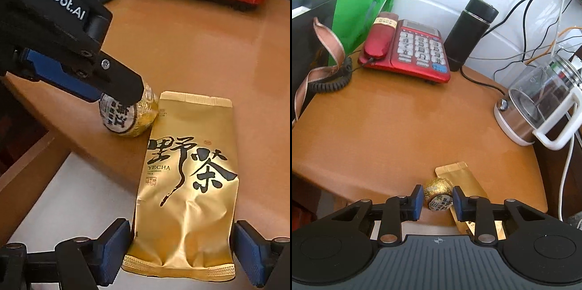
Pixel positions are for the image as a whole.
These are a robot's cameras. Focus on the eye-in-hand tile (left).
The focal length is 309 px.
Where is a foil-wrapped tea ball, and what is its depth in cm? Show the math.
Location: (132, 116)
Edge pixels: (102, 122), (157, 104)
Size in the image = sqrt((157 - 102)^2 + (122 - 104)^2) = 58 px
Physical size: about 3.8 cm
Distance = focal length * physical size / size in the image = 309 * 3.8 / 58 = 20.2 cm
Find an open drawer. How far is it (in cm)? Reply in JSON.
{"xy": [12, 196], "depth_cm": 28.5}
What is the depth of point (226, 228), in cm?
12.5
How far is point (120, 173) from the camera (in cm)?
20.1
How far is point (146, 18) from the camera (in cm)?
31.5
